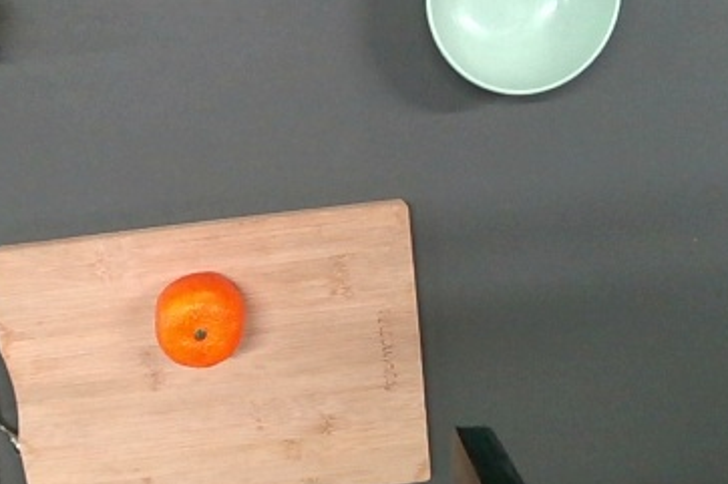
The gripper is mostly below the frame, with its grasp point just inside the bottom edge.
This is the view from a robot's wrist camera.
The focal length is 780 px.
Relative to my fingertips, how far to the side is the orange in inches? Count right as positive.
-1.7
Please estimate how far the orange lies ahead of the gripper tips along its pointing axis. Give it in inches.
15.2
